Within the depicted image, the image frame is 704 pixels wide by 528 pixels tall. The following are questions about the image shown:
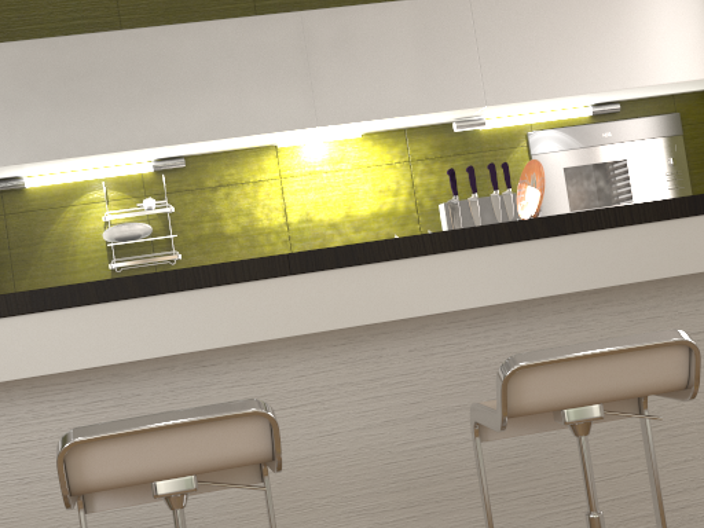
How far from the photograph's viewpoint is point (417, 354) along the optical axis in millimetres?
3139

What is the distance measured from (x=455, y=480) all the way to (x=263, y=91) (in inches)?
71.6

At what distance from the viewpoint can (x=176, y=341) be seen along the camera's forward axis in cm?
283

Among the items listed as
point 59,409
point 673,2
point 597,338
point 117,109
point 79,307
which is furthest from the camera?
point 673,2

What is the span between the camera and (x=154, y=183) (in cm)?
464

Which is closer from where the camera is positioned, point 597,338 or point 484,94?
point 597,338

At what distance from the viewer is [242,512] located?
3039 mm

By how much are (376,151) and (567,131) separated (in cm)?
79

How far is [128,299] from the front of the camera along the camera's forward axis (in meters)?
2.81

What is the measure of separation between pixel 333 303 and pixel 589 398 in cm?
73

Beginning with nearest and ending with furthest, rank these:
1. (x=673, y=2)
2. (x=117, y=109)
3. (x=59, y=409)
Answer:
(x=59, y=409) < (x=117, y=109) < (x=673, y=2)

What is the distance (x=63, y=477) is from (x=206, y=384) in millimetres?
887

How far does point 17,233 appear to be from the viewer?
4.54 meters

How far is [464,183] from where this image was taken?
15.9ft

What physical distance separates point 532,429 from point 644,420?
0.82 feet

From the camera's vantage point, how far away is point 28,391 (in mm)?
2965

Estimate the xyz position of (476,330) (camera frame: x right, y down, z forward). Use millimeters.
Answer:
(323, 173, 3170)

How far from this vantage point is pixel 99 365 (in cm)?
280

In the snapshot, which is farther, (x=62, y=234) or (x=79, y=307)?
(x=62, y=234)

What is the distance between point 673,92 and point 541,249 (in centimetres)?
225

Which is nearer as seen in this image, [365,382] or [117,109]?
[365,382]

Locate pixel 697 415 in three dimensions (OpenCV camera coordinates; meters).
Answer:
(0.93, 0.41, 3.27)

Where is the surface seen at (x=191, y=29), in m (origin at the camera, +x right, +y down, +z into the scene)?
(-0.57, -0.84, 4.36)
